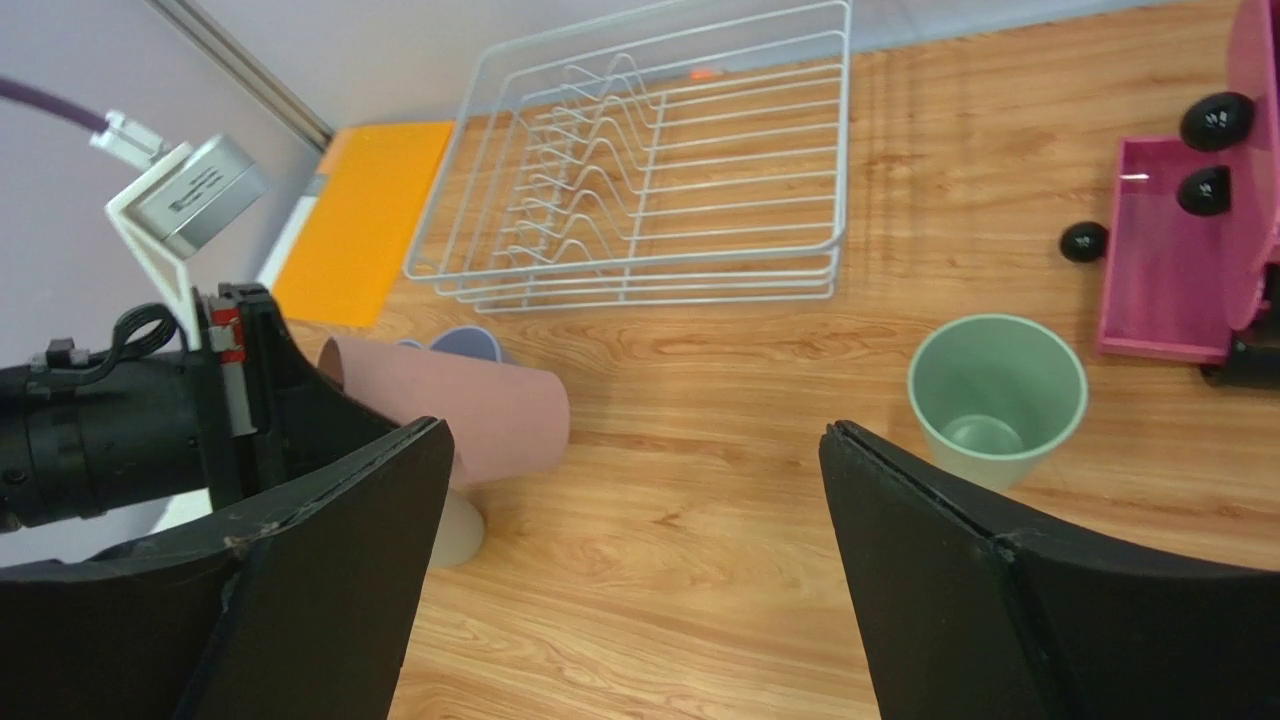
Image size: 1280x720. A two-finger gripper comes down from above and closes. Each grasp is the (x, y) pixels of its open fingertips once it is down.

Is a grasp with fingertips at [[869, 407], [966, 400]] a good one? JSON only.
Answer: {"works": true}

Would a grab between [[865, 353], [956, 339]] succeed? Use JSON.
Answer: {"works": false, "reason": "finger_hits_object"}

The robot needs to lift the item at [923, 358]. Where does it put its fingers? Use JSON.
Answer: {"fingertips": [[913, 450], [1088, 432]]}

